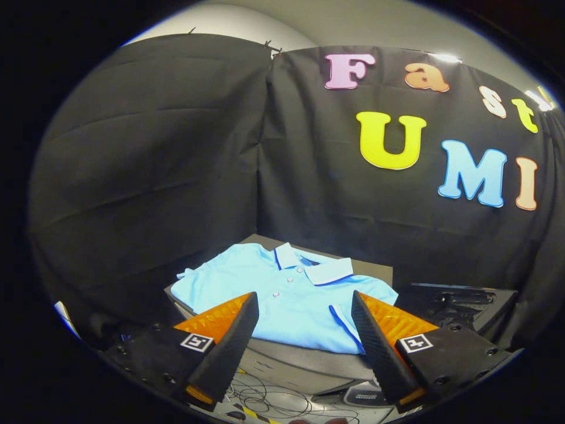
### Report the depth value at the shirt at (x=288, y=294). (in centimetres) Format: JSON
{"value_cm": 26}

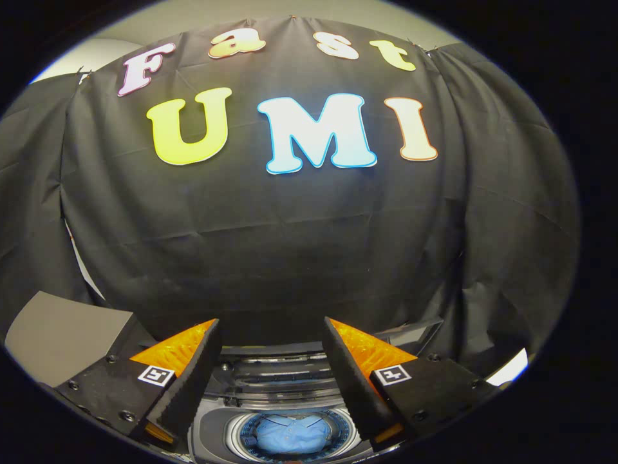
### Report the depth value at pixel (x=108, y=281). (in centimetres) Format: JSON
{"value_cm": 52}

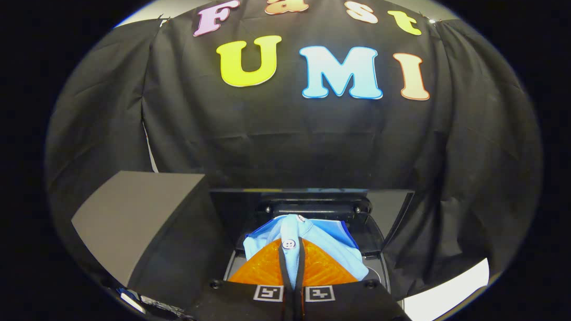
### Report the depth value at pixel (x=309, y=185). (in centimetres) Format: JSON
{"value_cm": 81}

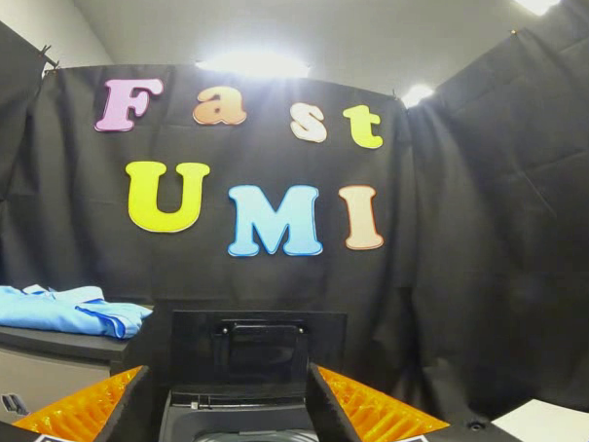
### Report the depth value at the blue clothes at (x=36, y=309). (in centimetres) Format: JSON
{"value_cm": 28}

